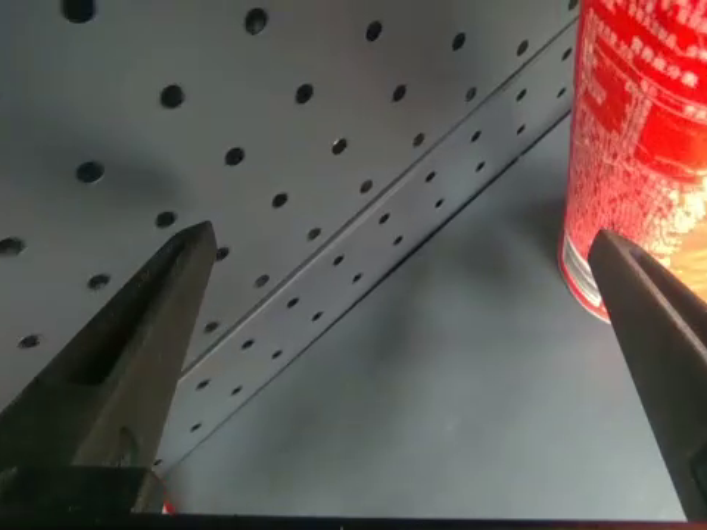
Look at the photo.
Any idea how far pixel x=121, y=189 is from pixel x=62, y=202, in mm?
13 mm
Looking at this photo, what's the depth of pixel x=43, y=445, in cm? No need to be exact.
7 cm
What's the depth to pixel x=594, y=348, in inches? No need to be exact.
8 in
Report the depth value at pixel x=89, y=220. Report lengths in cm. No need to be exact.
12 cm
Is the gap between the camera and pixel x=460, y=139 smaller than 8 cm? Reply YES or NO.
NO
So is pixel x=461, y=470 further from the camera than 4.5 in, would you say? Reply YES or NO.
YES
